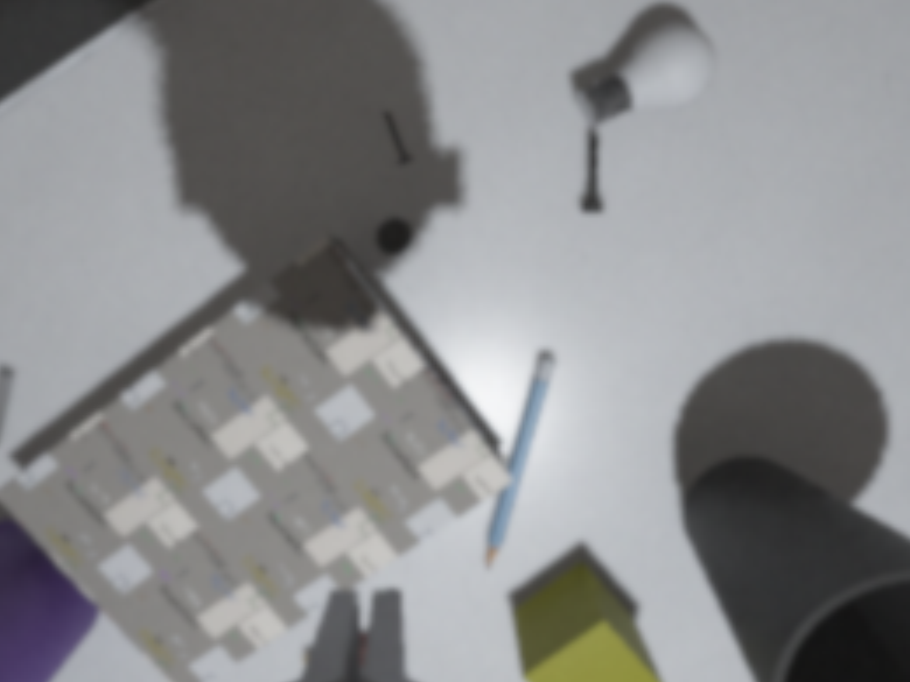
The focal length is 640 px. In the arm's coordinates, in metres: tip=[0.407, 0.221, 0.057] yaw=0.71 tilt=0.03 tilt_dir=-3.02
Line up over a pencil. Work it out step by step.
Pencil: at (519, 456)
Spot straight below the gripper: (400, 429)
Error right in the picture ≈ 0.055 m
Error up in the picture ≈ -0.021 m
Picture right, in the arm's axes = (cos(yaw), sin(yaw)) = (cos(0.71), sin(0.71)) = (0.758, 0.652)
Picture up, in the arm's axes = (-sin(yaw), cos(yaw)) = (-0.652, 0.758)
Move = error right × picture right + error up × picture up = 0.055 × (0.758, 0.652) + (-0.021) × (-0.652, 0.758) = (0.055, 0.020) m
New position = tip + move = (0.407, 0.221) + (0.055, 0.020) = (0.462, 0.241) m
Distance to move = √(0.055² + 0.020²) = 0.059 m
Lined up before the move (within 0.02 m)? 0.059 ≥ 0.02, so no
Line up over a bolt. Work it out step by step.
Bolt: at (593, 180)
Spot straight below the gripper: (400, 429)
Error right in the picture ≈ 0.085 m
Error up in the picture ≈ 0.105 m
Picture right, in the arm's axes = (cos(yaw), sin(yaw)) = (cos(0.71), sin(0.71)) = (0.758, 0.652)
Picture up, in the arm's axes = (-sin(yaw), cos(yaw)) = (-0.652, 0.758)
Move = error right × picture right + error up × picture up = 0.085 × (0.758, 0.652) + 0.105 × (-0.652, 0.758) = (-0.004, 0.135) m
New position = tip + move = (0.407, 0.221) + (-0.004, 0.135) = (0.403, 0.356) m
Distance to move = √((-0.004)² + 0.135²) = 0.135 m
Lined up before the move (within 0.02 m)? 0.135 ≥ 0.02, so no
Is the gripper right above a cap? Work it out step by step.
Cap: at (393, 236)
Spot straight below the gripper: (400, 429)
Error right in the picture ≈ -0.001 m
Error up in the picture ≈ 0.084 m
Picture right, in the arm's axes = (cos(yaw), sin(yaw)) = (cos(0.71), sin(0.71)) = (0.758, 0.652)
Picture up, in the arm's axes = (-sin(yaw), cos(yaw)) = (-0.652, 0.758)
Move = error right × picture right + error up × picture up = -0.001 × (0.758, 0.652) + 0.084 × (-0.652, 0.758) = (-0.056, 0.063) m
New position = tip + move = (0.407, 0.221) + (-0.056, 0.063) = (0.351, 0.284) m
Distance to move = √((-0.056)² + 0.063²) = 0.084 m
Lined up (within 0.02 m)? 0.084 ≥ 0.02, so no
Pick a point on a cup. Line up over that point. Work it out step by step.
Cup: at (883, 655)
Spot straight below the gripper: (400, 429)
Error right in the picture ≈ 0.188 m
Error up in the picture ≈ -0.079 m
Picture right, in the arm's axes = (cos(yaw), sin(yaw)) = (cos(0.71), sin(0.71)) = (0.758, 0.652)
Picture up, in the arm's axes = (-sin(yaw), cos(yaw)) = (-0.652, 0.758)
Move = error right × picture right + error up × picture up = 0.188 × (0.758, 0.652) + (-0.079) × (-0.652, 0.758) = (0.194, 0.063) m
New position = tip + move = (0.407, 0.221) + (0.194, 0.063) = (0.601, 0.284) m
Distance to move = √(0.194² + 0.063²) = 0.204 m
Lined up before the move (within 0.02 m)? 0.204 ≥ 0.02, so no
